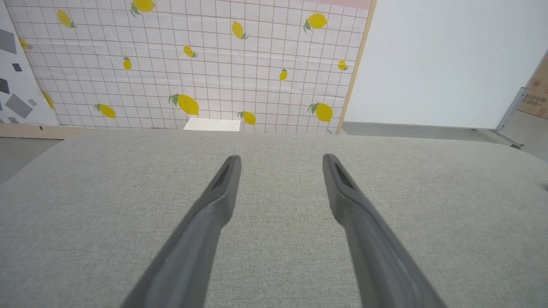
So how far away from us is the point at (461, 80) in this picture (cm)? A rough figure will do. Number only.
97
Length of the straight line joining the point at (40, 197) and the point at (331, 290) (cm)? A rough figure will do. Number only.
34
Please tell me the depth of the point at (40, 197) as seen from the camera. (Unit: cm) A rough figure will do. Number only.
24
